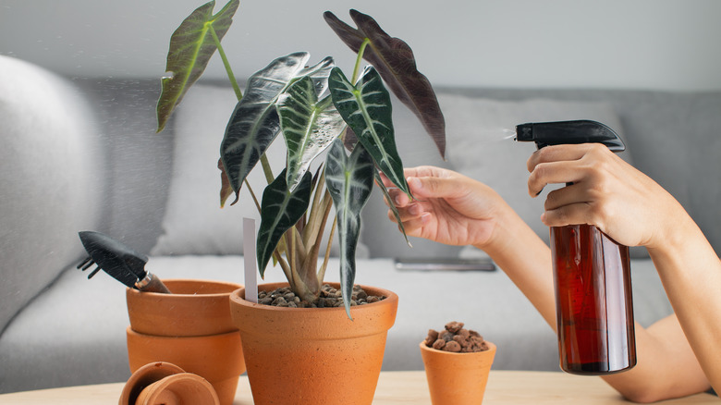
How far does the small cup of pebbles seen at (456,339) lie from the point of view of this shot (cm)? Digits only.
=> 87
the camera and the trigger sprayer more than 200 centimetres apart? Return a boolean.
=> false
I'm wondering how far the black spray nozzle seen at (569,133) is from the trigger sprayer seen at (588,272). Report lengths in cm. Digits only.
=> 13
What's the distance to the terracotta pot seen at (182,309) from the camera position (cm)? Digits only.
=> 87
